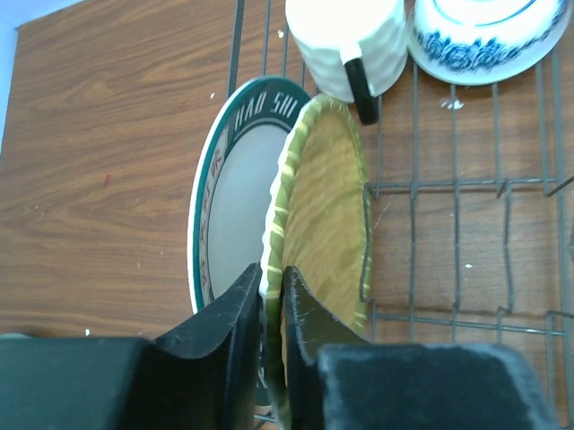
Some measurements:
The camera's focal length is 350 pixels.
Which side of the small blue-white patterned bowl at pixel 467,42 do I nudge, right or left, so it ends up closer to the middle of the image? right
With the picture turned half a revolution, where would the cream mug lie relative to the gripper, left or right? left
